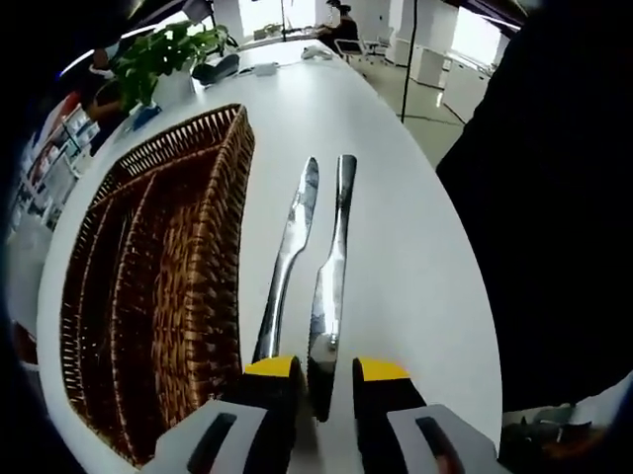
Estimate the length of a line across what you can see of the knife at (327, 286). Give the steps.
Physical size ≈ 1.8 cm
Opposite edges: (316, 286), (342, 288)
Size in pixels = √((342 - 316)² + (288 - 286)²) = 26 px
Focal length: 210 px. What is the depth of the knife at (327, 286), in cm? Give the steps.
Distance from the camera = focal length × physical size / size in pixels = 210 × 1.8 / 26 = 14.5 cm
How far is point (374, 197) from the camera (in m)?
0.176
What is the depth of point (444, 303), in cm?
13.5
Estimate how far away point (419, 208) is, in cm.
17.1
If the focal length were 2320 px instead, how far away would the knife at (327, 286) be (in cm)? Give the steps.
Distance from the camera = focal length × physical size / size in pixels = 2320 × 1.8 / 26 = 160.6 cm
